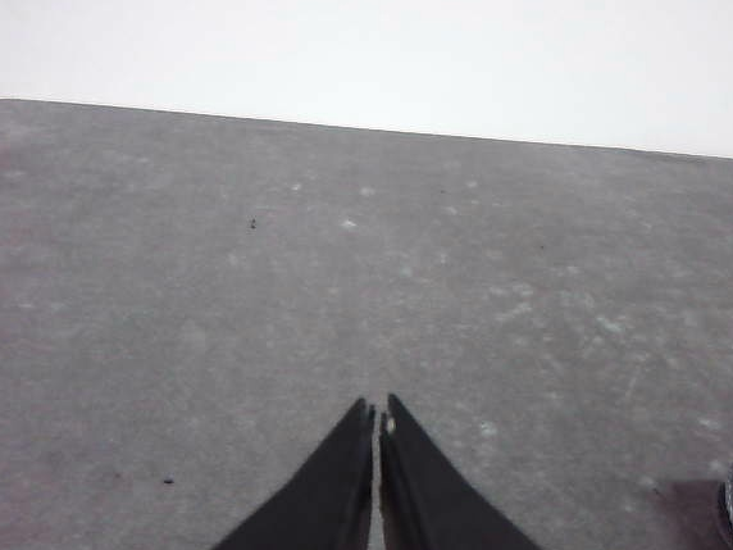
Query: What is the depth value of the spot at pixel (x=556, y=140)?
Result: 72.3 cm.
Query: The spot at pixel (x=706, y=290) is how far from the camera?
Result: 44.3 cm.
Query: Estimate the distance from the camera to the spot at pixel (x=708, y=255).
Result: 49.7 cm.
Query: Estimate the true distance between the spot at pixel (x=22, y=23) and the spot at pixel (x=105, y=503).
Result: 59.7 cm.
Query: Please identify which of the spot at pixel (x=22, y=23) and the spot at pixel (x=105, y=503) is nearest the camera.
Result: The spot at pixel (x=105, y=503).
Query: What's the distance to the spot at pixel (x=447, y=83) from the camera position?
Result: 68.1 cm.
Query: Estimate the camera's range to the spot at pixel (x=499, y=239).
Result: 48.8 cm.
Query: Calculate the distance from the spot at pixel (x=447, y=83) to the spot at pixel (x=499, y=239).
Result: 27.3 cm.
